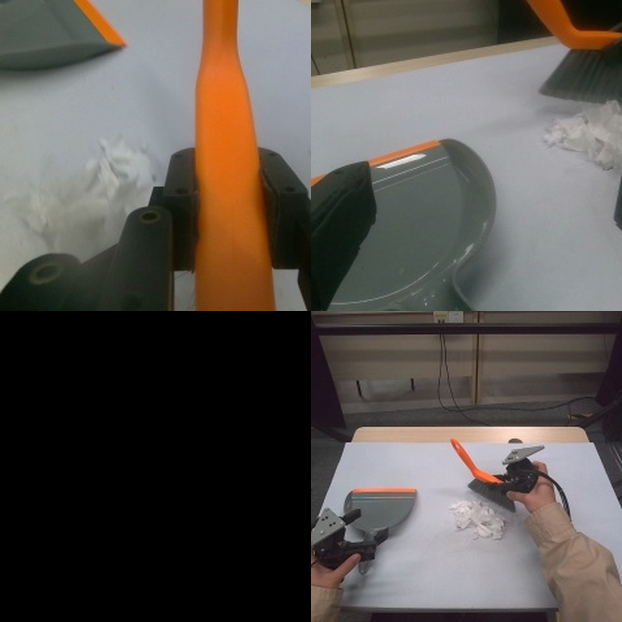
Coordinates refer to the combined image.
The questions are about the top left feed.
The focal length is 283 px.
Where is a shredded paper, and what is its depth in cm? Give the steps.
Pixel: (99, 188)
Endpoints: (38, 234), (151, 165)
Apparent span = √((151 - 38)² + (234 - 165)²) = 132 px
Physical span ≈ 8.0 cm
Depth = focal length × physical span / apparent span = 283 × 8.0 / 132 = 17.2 cm
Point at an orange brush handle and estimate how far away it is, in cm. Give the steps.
Pixel: (228, 161)
Endpoints: (196, 156), (258, 154)
Apparent span = √((258 - 196)² + (156 - 154)²) = 62 px
Physical span ≈ 2.0 cm
Depth = focal length × physical span / apparent span = 283 × 2.0 / 62 = 9.1 cm
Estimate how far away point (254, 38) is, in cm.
26.9
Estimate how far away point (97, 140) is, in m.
0.21
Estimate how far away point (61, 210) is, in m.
0.18
